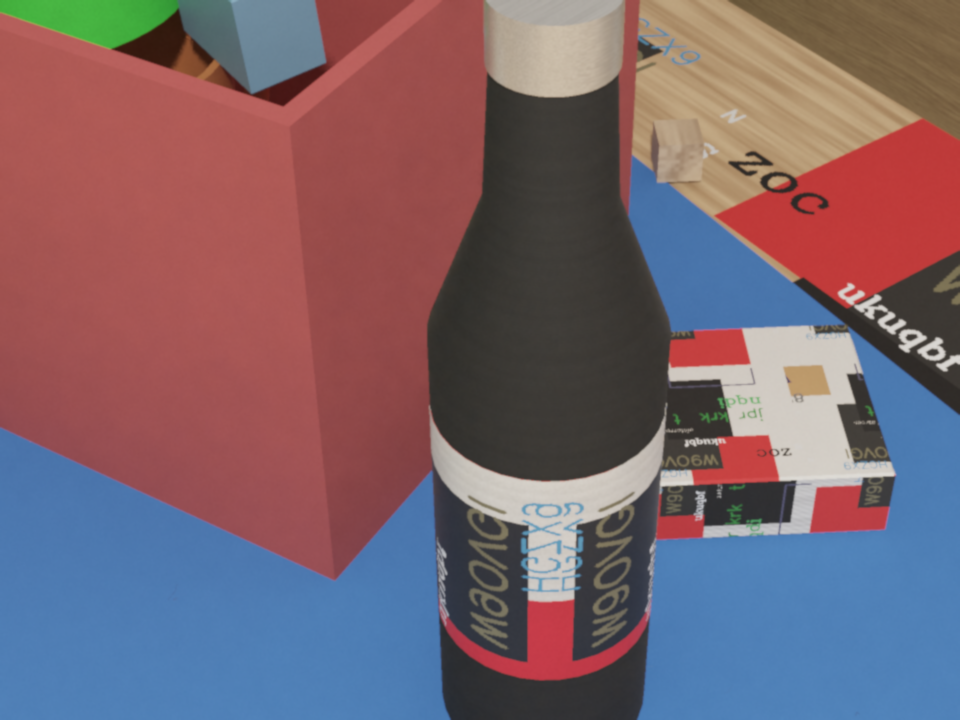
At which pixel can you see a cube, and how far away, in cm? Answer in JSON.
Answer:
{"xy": [677, 150], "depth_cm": 70.4}

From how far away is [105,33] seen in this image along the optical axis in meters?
0.578

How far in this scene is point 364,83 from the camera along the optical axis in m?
0.466

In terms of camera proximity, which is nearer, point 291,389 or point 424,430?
point 291,389

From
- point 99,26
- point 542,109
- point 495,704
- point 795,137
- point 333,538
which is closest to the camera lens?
point 542,109

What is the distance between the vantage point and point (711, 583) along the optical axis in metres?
0.550

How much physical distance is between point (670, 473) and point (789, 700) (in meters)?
0.080

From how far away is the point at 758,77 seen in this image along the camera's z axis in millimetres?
777

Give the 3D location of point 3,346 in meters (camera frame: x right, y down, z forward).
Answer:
(-0.156, -0.004, 0.576)

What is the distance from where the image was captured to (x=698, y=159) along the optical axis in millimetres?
707

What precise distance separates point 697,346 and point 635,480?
0.169m

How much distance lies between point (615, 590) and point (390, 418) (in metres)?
0.119

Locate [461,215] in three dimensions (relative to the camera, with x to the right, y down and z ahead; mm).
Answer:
(-6, -45, 544)

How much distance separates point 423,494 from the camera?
0.581 m

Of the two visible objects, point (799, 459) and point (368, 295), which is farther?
point (799, 459)

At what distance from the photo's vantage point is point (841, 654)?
1.732 feet

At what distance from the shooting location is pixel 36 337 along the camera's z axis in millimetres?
562

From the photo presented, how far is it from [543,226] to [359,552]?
0.201 meters
